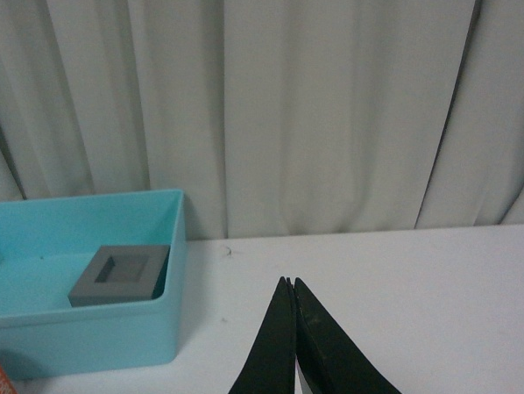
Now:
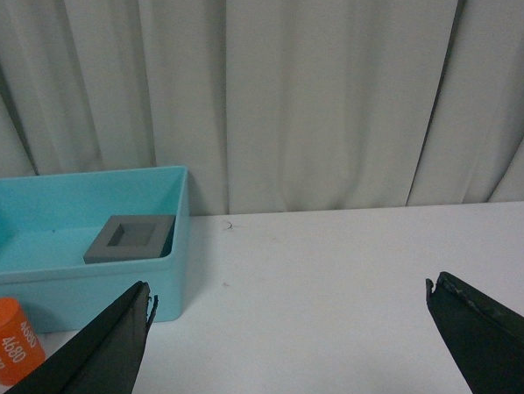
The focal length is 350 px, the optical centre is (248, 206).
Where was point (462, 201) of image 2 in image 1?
[474, 223]
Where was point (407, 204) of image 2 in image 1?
[415, 226]
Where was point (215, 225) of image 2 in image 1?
[213, 250]
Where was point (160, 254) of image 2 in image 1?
[152, 294]
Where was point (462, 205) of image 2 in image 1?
[474, 227]
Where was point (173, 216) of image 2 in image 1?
[167, 246]
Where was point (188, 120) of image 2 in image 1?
[184, 141]
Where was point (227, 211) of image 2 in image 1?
[225, 236]
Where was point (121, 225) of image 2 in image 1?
[111, 258]
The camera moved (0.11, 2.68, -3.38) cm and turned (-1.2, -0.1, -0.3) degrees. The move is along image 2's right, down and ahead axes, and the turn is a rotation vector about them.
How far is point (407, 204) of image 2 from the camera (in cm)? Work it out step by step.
Same point in image 1: (415, 226)
Lens distortion: small
With the camera's turn undone = (415, 226) rotated by (1.2, 0.1, 0.3) degrees = (415, 220)
Shift in y = 220 - 204 = 16 px
Pixels from centre = 220 - 206 = 14 px
Depth = (focal length × move down - pixels from centre × move ahead) / shift = (350 × 2.68 - 14 × (-3.38)) / 16 = (938 - (-47.32)) / 16 = 985.32 / 16 = 61.6 cm
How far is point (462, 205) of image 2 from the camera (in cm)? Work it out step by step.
Same point in image 1: (474, 227)
Lens distortion: small
With the camera's turn undone = (474, 227) rotated by (1.2, 0.1, 0.3) degrees = (475, 221)
Shift in y = 221 - 205 = 16 px
Pixels from centre = 221 - 206 = 15 px
Depth = (focal length × move down - pixels from centre × move ahead) / shift = (350 × 2.68 - 15 × (-3.38)) / 16 = (938 - (-50.7)) / 16 = 988.7 / 16 = 61.8 cm
